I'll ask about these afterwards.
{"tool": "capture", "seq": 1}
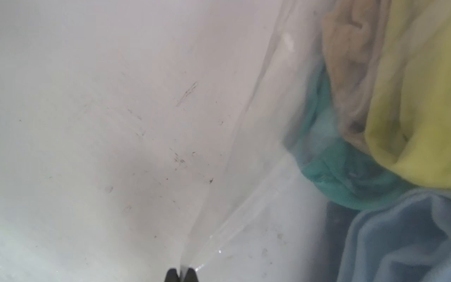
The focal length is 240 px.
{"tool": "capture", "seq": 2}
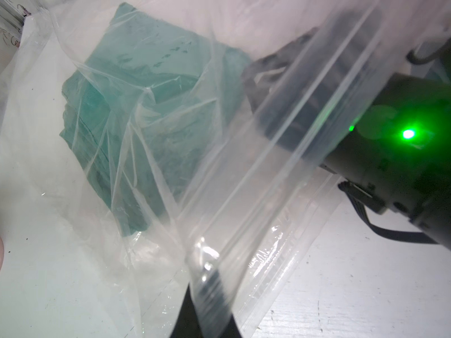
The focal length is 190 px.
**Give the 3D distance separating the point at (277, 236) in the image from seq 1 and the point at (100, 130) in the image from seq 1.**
0.127 meters

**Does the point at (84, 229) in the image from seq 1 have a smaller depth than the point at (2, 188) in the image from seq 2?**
Yes

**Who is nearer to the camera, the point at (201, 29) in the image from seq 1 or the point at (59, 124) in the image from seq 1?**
The point at (59, 124) in the image from seq 1

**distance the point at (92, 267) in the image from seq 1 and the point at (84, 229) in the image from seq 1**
0.019 meters

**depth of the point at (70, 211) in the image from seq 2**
0.281 meters

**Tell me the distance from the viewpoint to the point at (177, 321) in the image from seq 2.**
0.061 meters

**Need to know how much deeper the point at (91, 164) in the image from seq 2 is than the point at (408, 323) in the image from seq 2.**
0.077 meters

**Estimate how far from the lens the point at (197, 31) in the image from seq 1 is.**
0.145 meters

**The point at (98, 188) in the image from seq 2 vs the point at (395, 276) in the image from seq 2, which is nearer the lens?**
The point at (395, 276) in the image from seq 2

